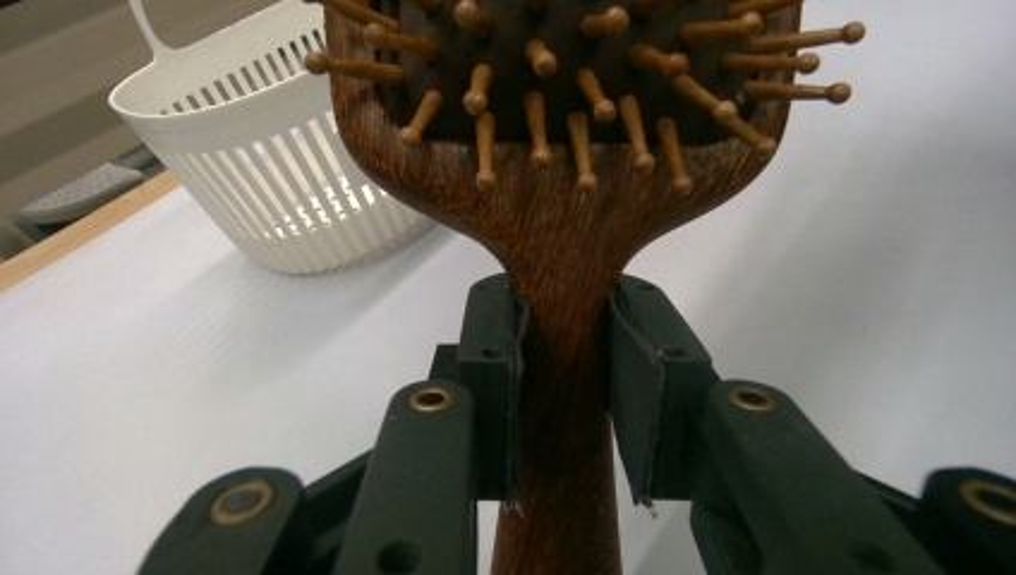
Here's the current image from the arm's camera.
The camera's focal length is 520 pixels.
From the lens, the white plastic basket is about 8.3 inches away.
